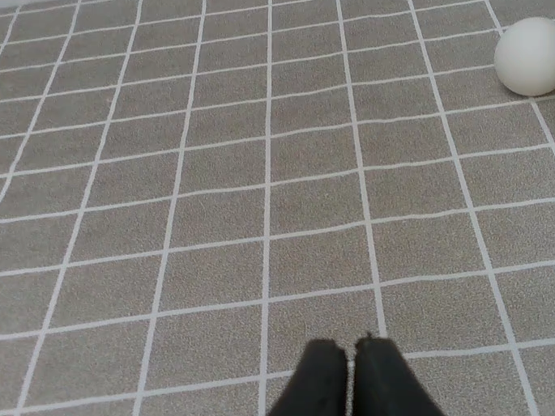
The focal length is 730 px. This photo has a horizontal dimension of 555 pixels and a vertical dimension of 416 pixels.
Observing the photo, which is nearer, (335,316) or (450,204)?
(335,316)

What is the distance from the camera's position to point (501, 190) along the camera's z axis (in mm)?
334

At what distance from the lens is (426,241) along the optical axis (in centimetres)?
31.9

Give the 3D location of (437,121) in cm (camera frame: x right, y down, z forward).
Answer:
(8.4, -4.6, 38.0)

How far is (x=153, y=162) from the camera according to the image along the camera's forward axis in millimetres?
394

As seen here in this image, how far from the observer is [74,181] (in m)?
0.391

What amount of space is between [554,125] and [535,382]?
6.11 inches

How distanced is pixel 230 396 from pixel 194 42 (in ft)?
0.900

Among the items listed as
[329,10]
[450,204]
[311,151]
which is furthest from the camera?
[329,10]

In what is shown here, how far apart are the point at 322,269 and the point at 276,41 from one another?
202 mm

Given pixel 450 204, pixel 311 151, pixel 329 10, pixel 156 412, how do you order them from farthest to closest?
pixel 329 10 > pixel 311 151 > pixel 450 204 > pixel 156 412

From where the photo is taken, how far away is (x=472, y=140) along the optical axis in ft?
1.195

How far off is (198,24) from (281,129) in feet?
0.464

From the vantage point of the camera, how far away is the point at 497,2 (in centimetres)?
46.2

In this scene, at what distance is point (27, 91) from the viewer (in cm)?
46.6

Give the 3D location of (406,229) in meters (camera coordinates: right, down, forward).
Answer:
(0.058, 0.010, 0.326)

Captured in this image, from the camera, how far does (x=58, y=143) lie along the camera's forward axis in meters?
0.420

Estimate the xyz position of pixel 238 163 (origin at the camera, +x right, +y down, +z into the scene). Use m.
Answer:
(-0.020, -0.023, 0.381)

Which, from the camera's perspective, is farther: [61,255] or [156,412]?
[61,255]

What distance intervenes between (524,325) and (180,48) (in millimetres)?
296

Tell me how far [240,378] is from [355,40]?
24.9 centimetres

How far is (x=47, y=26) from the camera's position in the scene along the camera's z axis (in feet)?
1.740
